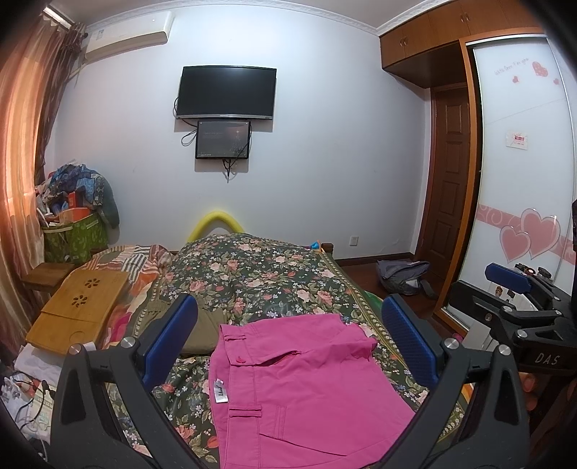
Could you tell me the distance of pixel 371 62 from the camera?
1610 mm

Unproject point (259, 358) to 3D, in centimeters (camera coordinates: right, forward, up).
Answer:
(-5.6, 36.4, -23.5)

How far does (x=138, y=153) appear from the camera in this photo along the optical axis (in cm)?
135.2

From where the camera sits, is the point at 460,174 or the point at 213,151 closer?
the point at 213,151

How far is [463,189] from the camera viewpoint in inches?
63.56

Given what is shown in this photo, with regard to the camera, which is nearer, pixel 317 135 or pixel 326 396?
pixel 326 396

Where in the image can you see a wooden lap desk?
[79,303]

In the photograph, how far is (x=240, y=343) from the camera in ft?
1.37

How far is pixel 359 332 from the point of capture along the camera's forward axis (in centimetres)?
44.7

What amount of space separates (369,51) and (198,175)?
6.706 feet

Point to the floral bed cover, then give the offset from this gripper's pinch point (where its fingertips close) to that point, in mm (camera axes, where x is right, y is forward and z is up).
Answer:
[260, 267], offset (-111, 698, -95)

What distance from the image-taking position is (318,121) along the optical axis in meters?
1.68

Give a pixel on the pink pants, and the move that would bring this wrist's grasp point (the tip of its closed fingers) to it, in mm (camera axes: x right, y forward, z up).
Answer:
(299, 382), offset (17, 175, -213)

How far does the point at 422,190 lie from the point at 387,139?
75.2 cm

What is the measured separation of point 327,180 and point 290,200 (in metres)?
0.37

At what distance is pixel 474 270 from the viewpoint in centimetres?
104.2

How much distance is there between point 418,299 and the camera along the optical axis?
5.015 feet

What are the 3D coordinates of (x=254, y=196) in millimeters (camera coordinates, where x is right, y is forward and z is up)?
(-279, 1730, 287)

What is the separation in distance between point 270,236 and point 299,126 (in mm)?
948

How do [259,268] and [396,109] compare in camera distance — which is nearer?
[259,268]
